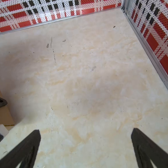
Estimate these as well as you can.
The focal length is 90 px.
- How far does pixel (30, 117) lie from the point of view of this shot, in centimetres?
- 29.6 cm
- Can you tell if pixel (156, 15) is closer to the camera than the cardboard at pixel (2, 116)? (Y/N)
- N
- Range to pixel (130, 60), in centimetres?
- 33.5 cm
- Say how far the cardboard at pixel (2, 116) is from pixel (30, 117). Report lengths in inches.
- 2.7 in
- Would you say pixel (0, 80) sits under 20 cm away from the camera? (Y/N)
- N
